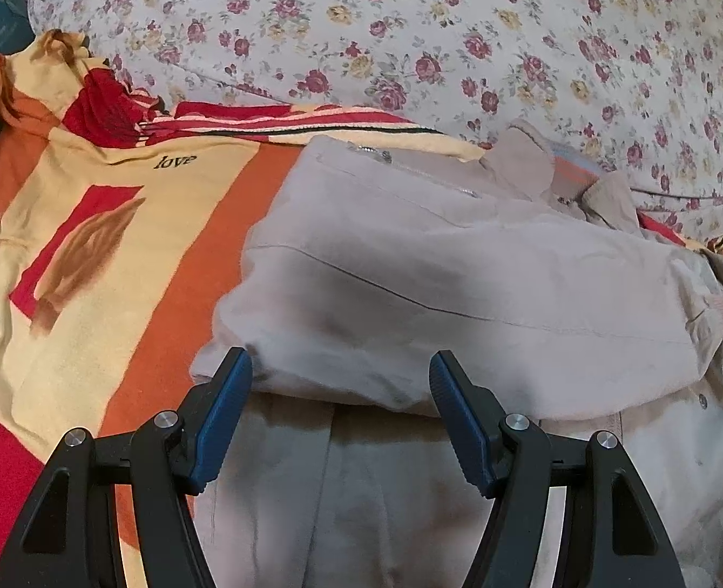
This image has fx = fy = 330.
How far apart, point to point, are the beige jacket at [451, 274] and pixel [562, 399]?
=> 82 mm.
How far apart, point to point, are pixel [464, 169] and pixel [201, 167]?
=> 229 mm.
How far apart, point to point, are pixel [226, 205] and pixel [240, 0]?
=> 261 mm.
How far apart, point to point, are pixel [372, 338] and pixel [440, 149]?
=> 228 mm.
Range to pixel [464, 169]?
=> 261 mm.
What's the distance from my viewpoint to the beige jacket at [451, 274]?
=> 163 mm.
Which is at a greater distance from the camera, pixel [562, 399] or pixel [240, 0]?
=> Pixel [240, 0].
